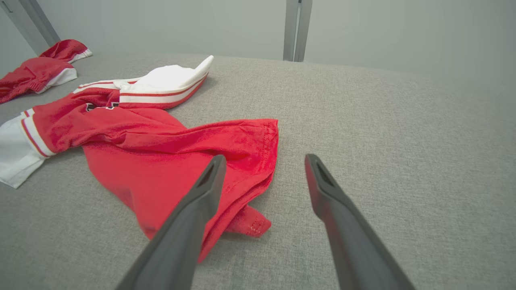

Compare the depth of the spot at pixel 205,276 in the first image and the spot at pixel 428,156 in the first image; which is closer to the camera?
the spot at pixel 205,276 in the first image
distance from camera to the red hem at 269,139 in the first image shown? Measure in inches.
9 inches
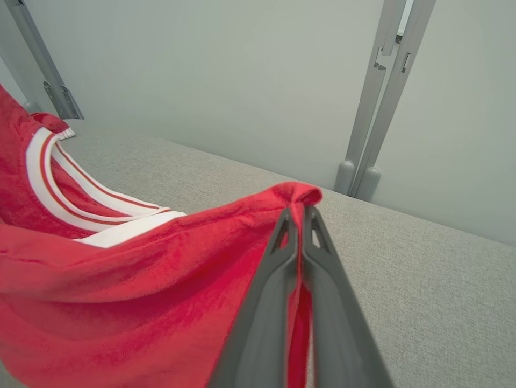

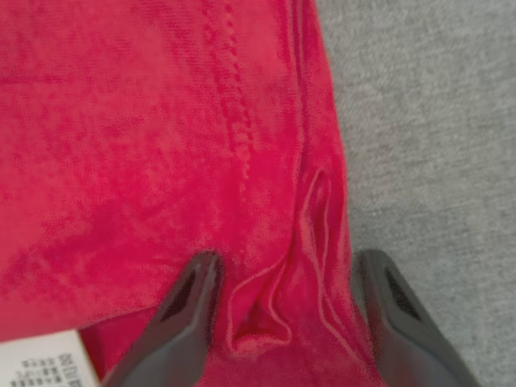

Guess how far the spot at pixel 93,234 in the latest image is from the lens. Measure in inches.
4 inches
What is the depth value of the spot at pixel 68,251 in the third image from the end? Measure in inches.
7 inches
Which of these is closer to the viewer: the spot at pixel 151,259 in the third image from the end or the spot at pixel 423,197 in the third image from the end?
the spot at pixel 151,259 in the third image from the end
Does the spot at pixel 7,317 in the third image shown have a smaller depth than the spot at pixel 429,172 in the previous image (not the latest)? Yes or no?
yes
